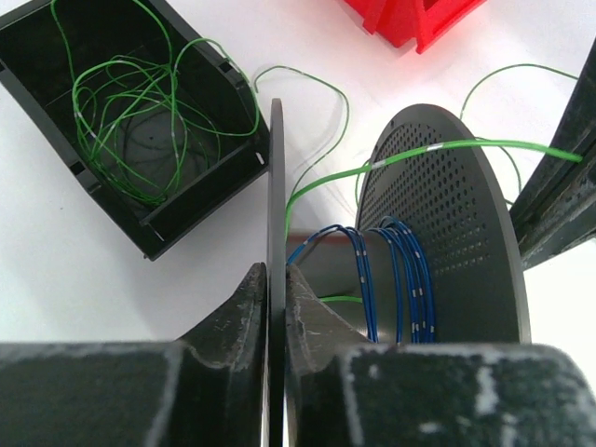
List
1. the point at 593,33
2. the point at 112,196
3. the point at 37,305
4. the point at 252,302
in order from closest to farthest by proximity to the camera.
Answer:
the point at 252,302 < the point at 112,196 < the point at 37,305 < the point at 593,33

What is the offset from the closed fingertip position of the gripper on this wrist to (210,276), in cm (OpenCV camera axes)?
(-5.7, 2.1, 15.0)

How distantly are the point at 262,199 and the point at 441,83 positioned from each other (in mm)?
205

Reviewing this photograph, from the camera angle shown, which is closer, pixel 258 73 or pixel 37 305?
pixel 37 305

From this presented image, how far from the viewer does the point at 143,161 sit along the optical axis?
314mm

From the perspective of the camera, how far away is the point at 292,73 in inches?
14.25

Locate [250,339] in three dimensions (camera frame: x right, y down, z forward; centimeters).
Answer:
(-1.0, 2.3, 8.1)

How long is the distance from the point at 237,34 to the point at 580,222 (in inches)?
13.01

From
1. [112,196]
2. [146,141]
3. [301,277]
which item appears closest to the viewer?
[301,277]

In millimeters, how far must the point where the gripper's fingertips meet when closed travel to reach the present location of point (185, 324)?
165

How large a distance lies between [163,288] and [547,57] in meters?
0.42

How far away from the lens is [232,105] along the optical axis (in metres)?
0.28

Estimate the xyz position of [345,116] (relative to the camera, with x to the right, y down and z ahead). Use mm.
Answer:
(42, -94, 355)

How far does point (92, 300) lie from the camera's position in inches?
11.13

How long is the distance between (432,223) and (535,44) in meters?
0.35

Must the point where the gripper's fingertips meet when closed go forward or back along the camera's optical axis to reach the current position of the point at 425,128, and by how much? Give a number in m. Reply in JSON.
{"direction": "forward", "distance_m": 0.019}

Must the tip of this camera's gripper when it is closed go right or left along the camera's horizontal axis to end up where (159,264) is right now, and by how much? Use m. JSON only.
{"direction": "left", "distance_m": 0.096}

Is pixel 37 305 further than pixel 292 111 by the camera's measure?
No

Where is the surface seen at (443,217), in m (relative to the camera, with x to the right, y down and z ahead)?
(0.055, -0.002, 0.155)

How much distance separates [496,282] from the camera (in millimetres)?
130

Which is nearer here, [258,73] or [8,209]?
[8,209]

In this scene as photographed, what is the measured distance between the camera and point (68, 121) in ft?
1.04

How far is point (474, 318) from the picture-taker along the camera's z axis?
0.459 ft

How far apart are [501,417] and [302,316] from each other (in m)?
0.07

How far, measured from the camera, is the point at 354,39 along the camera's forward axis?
1.252ft

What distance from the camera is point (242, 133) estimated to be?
0.29m

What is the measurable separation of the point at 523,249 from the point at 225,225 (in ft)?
0.72
